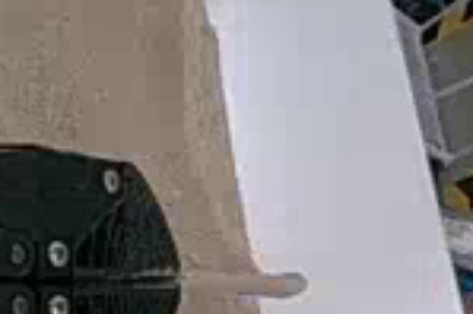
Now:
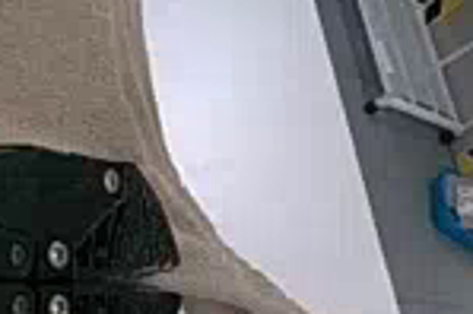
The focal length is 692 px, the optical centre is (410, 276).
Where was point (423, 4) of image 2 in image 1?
[421, 26]
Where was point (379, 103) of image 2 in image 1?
hidden
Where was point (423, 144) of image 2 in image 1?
hidden
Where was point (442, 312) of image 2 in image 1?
out of view
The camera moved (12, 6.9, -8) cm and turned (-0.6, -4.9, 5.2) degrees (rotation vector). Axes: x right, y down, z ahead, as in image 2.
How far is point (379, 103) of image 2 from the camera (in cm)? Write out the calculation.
In image 1: hidden, so can't triangulate
Depth ≈ 220.2 cm
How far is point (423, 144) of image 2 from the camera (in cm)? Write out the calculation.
In image 1: hidden, so can't triangulate
Depth ≈ 242.5 cm
